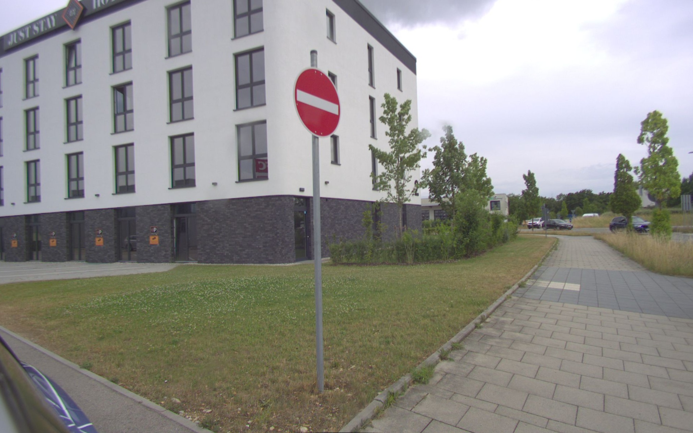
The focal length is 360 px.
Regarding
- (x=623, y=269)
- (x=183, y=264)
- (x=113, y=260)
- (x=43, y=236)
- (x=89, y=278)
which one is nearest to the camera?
(x=623, y=269)

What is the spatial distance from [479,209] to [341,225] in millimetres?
7125

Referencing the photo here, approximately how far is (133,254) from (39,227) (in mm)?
8572

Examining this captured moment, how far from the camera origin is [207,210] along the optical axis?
16.8 m

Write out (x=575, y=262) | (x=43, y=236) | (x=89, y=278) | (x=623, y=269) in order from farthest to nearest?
(x=43, y=236) → (x=89, y=278) → (x=575, y=262) → (x=623, y=269)

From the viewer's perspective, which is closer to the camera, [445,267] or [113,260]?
[445,267]

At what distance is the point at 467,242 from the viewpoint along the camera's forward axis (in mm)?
13282

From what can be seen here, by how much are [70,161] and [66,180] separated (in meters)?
1.14

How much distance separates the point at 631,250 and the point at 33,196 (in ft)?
105

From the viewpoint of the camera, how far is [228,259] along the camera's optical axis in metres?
16.3

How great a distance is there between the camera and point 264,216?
613 inches

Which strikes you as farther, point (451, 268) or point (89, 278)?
point (89, 278)

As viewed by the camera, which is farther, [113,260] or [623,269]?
[113,260]

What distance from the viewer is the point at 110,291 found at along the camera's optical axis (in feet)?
32.3

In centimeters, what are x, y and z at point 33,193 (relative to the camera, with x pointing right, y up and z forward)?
(-1900, 130, 2225)

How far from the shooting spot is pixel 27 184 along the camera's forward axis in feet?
74.4

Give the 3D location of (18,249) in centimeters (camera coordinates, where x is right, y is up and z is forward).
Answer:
(-2021, -210, 2258)

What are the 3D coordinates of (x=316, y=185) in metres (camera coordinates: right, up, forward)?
(-1.21, 1.38, 17.20)

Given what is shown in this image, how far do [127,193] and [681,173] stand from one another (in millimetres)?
25929

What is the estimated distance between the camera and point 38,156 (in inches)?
865

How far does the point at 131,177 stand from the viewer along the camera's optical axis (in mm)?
19471

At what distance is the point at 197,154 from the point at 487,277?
13.9m

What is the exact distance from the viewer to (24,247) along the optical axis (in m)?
22.5
